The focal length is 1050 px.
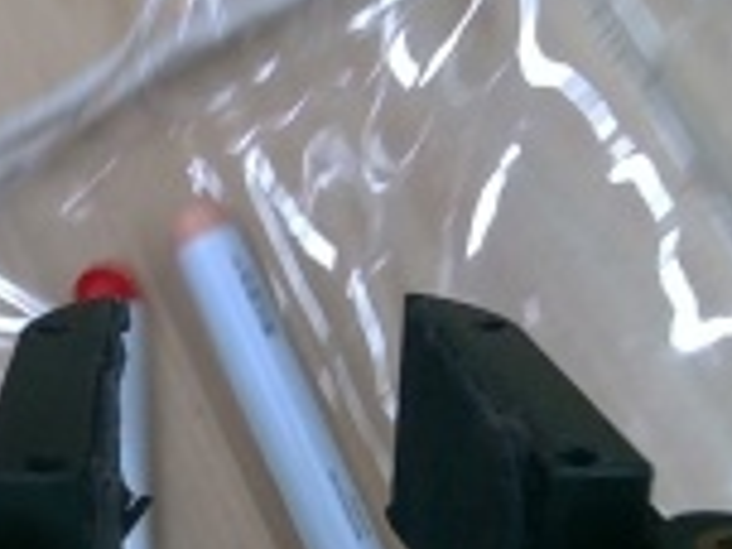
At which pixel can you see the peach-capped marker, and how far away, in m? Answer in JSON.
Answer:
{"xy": [305, 474], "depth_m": 0.214}

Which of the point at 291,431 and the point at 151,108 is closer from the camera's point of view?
the point at 291,431

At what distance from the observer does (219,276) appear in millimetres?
224

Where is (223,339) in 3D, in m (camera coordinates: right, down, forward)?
(-0.031, 0.014, 0.221)

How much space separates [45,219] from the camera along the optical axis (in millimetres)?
234

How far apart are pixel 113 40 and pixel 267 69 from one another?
0.037 m

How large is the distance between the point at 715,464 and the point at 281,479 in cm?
9.3

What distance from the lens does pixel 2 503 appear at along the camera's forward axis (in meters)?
0.068

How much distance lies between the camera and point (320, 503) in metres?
0.214

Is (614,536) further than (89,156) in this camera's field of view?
No

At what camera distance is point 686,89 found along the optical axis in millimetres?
255

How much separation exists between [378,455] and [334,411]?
0.043ft

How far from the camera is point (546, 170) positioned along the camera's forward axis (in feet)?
0.814

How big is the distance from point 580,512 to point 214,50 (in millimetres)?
192

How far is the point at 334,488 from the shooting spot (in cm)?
21.5

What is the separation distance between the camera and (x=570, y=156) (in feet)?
0.818

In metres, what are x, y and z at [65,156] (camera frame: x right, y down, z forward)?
(-0.070, -0.028, 0.237)

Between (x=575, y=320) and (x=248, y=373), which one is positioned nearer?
(x=248, y=373)
